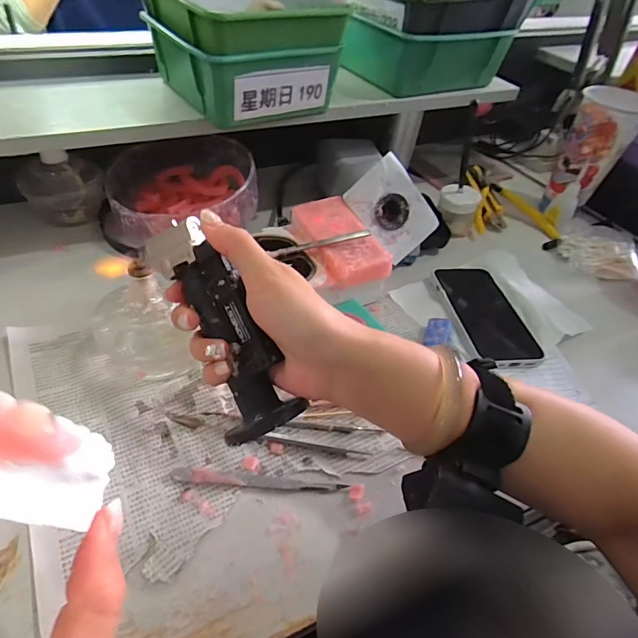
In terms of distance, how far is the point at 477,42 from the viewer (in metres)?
0.573

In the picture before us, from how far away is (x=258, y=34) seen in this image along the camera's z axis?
0.402 m

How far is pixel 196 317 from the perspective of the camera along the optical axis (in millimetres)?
272

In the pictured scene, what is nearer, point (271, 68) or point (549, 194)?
point (271, 68)

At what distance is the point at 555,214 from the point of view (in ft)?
2.175

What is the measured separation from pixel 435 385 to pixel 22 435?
216 mm

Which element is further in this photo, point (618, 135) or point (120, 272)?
point (618, 135)

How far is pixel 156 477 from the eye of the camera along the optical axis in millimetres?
315

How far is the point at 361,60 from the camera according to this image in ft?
1.963

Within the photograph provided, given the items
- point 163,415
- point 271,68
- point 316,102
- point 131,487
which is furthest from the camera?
point 316,102

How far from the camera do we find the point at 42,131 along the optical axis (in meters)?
0.407

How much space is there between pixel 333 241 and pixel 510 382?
9.25 inches

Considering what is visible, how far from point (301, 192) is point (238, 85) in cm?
25.1

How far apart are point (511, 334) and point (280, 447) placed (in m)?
0.293

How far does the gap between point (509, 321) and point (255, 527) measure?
356 millimetres

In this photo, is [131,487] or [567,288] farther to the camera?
[567,288]

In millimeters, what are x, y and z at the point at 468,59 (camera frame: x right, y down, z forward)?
(184, -323, 582)

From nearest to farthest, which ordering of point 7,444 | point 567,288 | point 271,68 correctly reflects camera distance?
point 7,444, point 271,68, point 567,288

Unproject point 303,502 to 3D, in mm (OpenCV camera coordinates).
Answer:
(-13, 140, 319)

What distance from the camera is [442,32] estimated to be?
1.739ft

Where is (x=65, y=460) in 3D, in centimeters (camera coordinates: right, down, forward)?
(-7.7, 4.3, 12.3)

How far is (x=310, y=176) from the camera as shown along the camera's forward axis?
0.665 metres

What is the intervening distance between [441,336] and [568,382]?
0.131 m
